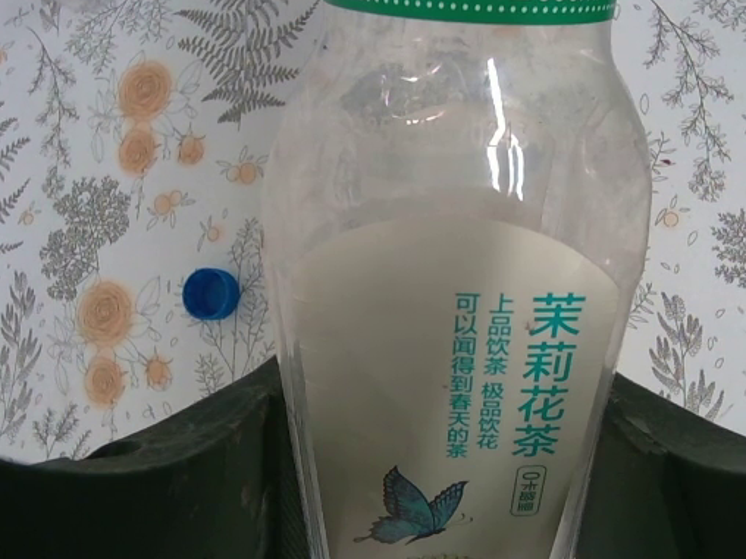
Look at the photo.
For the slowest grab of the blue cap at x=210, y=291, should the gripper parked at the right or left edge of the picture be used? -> right
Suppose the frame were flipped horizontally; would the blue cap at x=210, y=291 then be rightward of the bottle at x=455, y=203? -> yes
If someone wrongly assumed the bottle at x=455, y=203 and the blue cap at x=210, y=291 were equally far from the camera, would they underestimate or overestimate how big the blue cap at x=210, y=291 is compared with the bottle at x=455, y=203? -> underestimate
